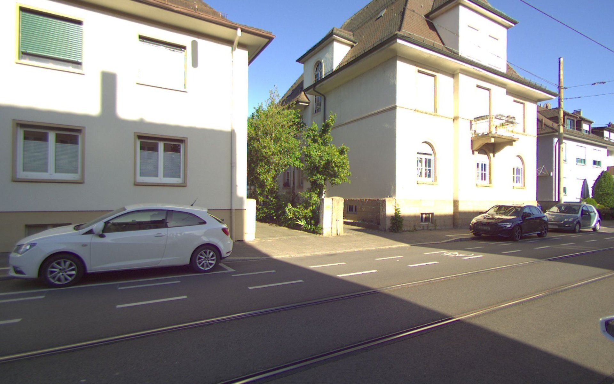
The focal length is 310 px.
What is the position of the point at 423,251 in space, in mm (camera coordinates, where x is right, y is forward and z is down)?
(3488, 9592, 1665)

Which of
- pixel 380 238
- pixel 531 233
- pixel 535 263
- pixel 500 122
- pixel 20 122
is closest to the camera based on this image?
pixel 535 263

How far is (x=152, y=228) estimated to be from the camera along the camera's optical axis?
629 cm

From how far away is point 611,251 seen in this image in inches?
355

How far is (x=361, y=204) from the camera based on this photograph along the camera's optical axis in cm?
1682

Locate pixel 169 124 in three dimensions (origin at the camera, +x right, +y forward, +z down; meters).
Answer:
(-4.41, 9.89, -2.11)

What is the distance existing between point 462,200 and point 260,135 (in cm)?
1236

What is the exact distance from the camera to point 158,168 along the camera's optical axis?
390 inches

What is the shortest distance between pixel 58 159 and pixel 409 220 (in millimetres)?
13737

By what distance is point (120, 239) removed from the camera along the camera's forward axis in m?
5.95

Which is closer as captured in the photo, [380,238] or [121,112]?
[121,112]

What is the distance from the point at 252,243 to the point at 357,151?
29.5 feet

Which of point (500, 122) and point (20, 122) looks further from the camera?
point (500, 122)

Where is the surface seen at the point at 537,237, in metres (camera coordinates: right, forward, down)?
(9.48, 13.10, 1.72)

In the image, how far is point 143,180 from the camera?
9702mm

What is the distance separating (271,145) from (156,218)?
1137 centimetres

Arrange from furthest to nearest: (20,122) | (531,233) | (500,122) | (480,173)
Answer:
(480,173) → (500,122) → (531,233) → (20,122)

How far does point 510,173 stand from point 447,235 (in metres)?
10.6

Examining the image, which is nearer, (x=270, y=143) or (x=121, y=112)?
(x=121, y=112)

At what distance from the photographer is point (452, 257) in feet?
27.3

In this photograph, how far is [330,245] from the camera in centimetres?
1079

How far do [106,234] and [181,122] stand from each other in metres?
5.13

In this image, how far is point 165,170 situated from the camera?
33.2 ft
